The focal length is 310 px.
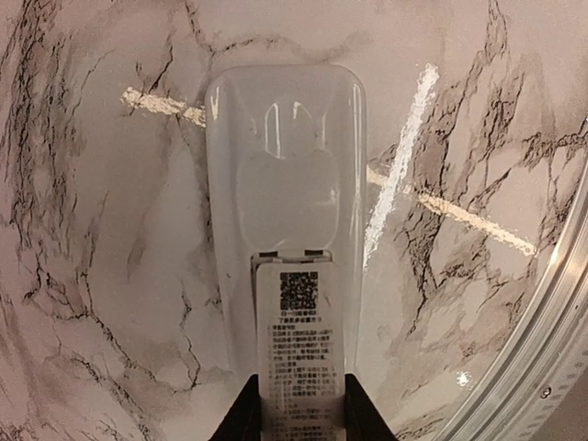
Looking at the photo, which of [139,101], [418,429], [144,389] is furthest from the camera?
[418,429]

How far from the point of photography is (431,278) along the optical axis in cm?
12.2

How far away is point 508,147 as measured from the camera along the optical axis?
10.8cm

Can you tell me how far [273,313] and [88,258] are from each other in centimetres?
8.7

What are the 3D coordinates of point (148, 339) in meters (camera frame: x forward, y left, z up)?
(0.122, 0.068, -0.050)

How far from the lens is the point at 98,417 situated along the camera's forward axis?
13.7cm

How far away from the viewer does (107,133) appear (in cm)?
9.7

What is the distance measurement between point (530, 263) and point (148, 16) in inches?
7.80

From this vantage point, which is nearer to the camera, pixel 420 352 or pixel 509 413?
pixel 420 352

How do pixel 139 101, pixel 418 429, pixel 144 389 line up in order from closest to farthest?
pixel 139 101
pixel 144 389
pixel 418 429

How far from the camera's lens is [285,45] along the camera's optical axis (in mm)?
93

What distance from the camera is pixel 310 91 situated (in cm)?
8.1

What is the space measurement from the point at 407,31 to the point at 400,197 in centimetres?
6.3

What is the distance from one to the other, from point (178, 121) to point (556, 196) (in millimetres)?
170

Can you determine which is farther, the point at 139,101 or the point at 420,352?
the point at 420,352

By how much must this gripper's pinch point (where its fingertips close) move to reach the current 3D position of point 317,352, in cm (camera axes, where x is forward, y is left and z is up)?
(-1.4, -0.4, 2.0)

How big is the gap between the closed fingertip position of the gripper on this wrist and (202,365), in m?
0.057

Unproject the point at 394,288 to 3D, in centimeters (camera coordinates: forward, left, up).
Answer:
(12.1, -3.9, -2.5)

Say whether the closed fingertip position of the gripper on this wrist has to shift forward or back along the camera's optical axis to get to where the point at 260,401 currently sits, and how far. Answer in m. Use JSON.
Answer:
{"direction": "back", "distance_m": 0.017}

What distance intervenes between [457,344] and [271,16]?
16.4cm

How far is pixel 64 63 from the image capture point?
3.42 inches

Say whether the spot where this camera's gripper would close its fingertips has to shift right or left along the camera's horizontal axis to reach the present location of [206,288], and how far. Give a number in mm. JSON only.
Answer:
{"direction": "left", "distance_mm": 38}

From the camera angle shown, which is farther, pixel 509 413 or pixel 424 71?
pixel 509 413

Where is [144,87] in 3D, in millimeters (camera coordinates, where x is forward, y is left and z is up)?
(94, 55, 50)

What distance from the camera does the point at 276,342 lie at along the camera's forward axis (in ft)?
0.261

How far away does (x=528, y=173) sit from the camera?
0.365 feet

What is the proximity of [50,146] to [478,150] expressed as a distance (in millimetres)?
173
